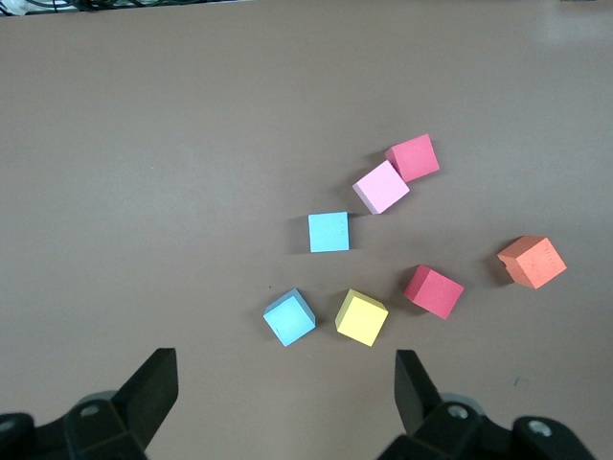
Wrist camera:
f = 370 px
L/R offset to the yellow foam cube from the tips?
right by 90 mm
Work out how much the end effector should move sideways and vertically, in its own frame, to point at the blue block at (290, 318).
left by 20 mm, down by 108 mm
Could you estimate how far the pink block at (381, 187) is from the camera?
574 mm
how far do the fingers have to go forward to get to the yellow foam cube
412 mm
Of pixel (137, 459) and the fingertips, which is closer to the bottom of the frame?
pixel (137, 459)
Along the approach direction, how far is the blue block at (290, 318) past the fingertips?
415 mm
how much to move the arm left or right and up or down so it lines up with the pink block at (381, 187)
right by 121 mm, up by 98 mm
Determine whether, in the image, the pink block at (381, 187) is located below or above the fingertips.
above
